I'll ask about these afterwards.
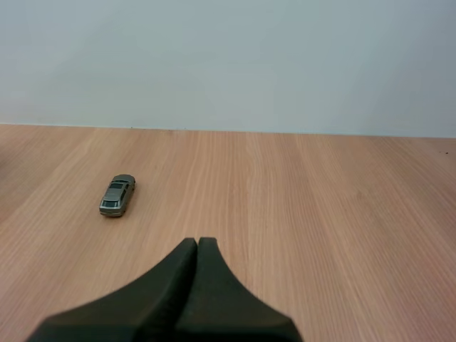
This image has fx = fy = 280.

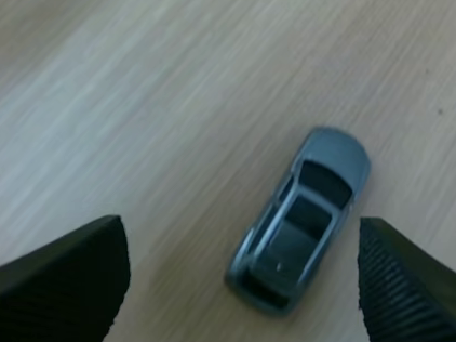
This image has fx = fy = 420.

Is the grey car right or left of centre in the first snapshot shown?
Left
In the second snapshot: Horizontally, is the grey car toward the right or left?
Right
